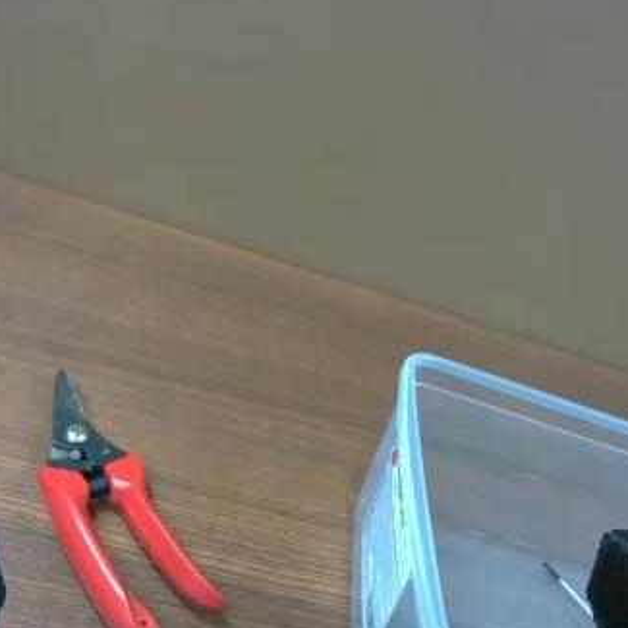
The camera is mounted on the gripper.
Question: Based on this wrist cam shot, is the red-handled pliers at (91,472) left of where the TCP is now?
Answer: Yes

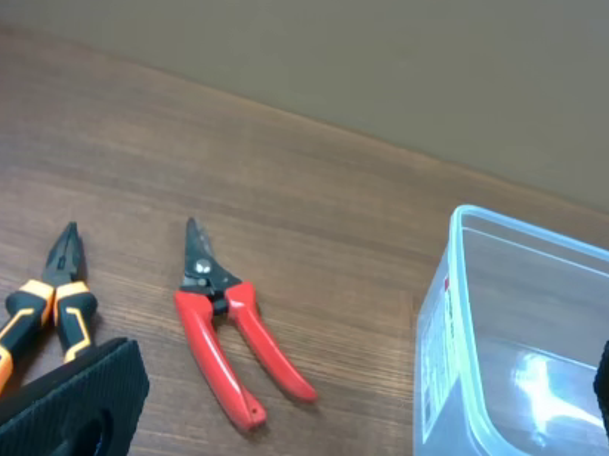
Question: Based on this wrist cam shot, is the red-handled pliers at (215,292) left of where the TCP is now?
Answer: Yes

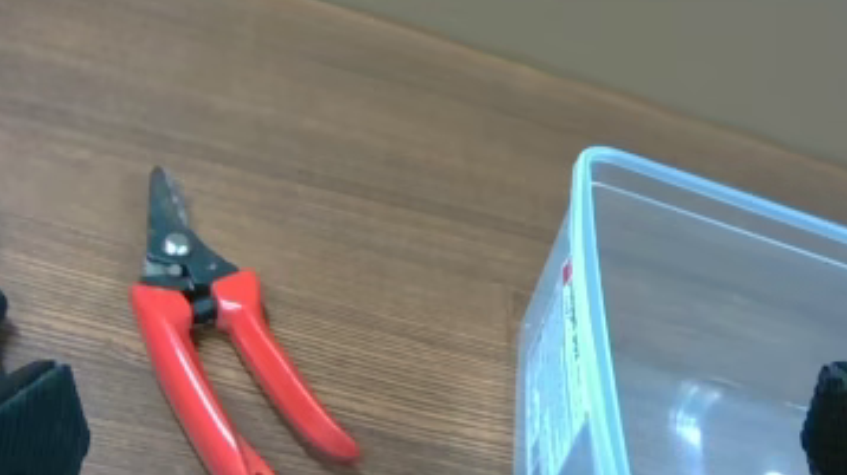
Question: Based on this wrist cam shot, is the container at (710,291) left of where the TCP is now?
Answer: No

